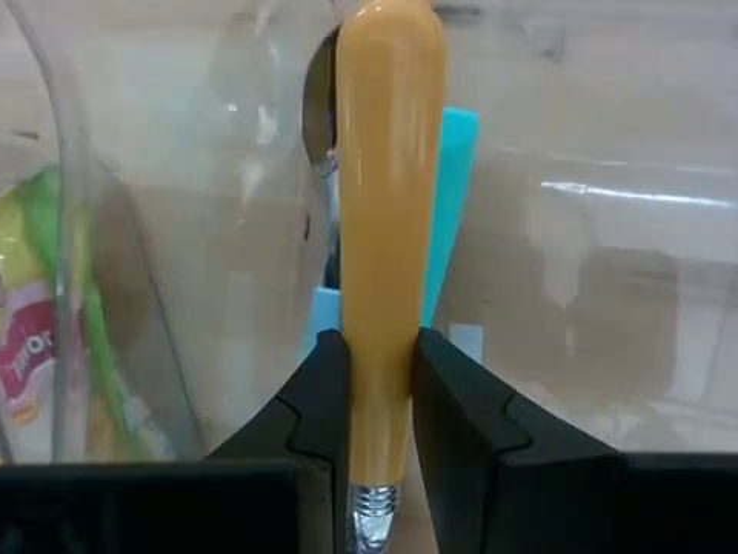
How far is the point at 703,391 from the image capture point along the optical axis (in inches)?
5.48

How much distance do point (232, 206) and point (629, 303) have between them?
118 millimetres

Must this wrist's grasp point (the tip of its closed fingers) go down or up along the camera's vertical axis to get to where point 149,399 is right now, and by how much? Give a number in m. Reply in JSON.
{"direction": "down", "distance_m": 0.025}

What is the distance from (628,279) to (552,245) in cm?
2.2

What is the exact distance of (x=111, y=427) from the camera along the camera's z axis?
13.3 cm

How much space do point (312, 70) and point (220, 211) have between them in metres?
0.051

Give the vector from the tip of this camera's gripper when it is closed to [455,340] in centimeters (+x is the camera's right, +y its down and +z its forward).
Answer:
(2.0, 0.1, 3.8)

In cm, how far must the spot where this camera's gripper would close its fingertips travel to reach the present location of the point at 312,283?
5.1

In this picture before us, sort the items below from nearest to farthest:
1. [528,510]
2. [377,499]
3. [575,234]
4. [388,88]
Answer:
[528,510] < [388,88] < [377,499] < [575,234]

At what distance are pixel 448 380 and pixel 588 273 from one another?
7.7 centimetres

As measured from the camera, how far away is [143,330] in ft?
0.547

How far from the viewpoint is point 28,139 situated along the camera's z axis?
0.545ft

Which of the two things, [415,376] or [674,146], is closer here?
[415,376]

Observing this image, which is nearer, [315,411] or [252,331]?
[315,411]

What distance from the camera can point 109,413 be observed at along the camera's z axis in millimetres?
133

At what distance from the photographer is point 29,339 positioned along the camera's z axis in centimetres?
13.1

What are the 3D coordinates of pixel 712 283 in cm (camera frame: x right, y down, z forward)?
(9.0, 0.2, 13.5)

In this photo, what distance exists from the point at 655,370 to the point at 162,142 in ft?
0.528

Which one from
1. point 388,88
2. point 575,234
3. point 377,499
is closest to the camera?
point 388,88

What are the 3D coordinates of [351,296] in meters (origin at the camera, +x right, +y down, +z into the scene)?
(-0.004, 0.004, 0.099)

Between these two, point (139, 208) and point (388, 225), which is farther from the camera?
point (139, 208)

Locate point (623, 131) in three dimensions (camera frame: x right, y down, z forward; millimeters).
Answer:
(66, -38, 134)

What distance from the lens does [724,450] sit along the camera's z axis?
0.140 metres

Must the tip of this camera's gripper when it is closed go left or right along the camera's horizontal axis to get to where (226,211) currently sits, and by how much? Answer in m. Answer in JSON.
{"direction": "left", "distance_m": 0.050}

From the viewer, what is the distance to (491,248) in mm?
143

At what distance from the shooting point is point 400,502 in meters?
0.152

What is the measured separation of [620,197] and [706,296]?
34 mm
